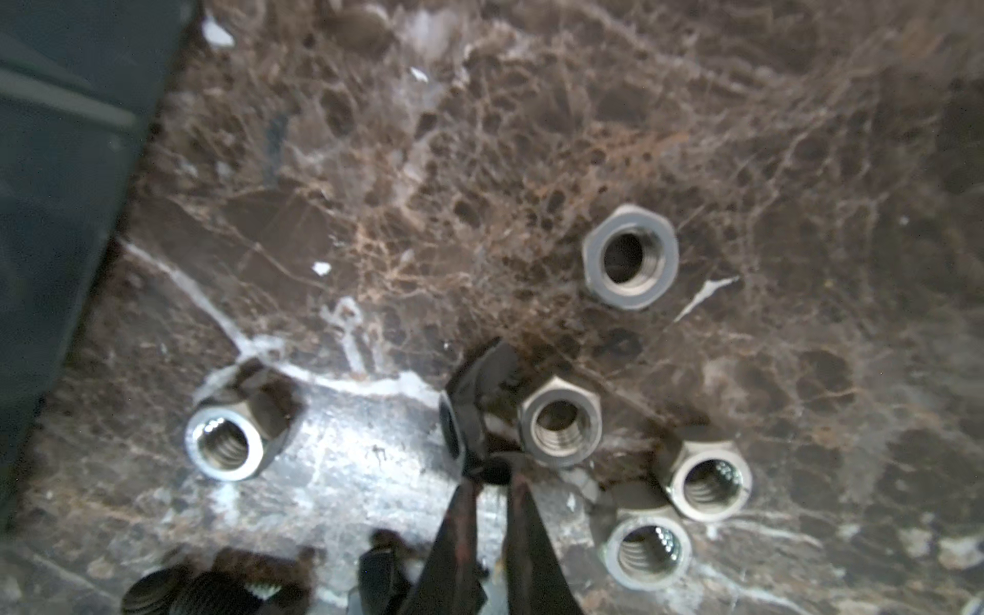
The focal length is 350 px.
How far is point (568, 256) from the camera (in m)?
0.090
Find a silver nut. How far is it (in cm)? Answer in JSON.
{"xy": [630, 250], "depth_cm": 8.8}
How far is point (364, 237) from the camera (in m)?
0.091
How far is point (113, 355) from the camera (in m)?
0.100
